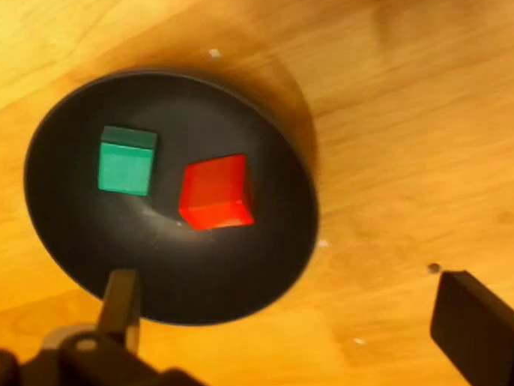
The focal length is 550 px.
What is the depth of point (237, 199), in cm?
32.4
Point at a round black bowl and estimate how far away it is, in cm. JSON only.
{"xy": [195, 277], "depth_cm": 38.1}
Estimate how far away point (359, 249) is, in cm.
37.4
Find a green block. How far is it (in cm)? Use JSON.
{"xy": [127, 166], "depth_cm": 34.8}
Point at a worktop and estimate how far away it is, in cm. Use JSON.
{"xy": [383, 203], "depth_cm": 34.9}
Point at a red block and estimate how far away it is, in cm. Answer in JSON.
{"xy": [214, 191], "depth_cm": 33.4}
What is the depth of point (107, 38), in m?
0.324
